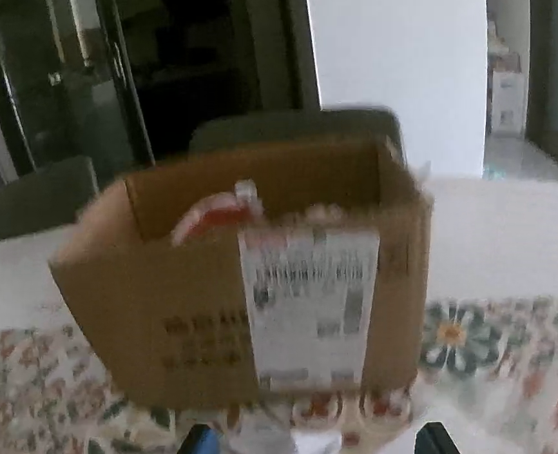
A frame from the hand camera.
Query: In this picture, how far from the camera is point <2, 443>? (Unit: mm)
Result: roughly 281 millimetres
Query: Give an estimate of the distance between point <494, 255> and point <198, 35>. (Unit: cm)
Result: roughly 145 centimetres
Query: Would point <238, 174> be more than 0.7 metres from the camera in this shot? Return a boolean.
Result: false
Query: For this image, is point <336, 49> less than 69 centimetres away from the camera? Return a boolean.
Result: false
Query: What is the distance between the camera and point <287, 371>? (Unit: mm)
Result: roughly 261 millimetres
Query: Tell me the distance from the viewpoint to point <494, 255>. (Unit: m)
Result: roughly 0.40 metres
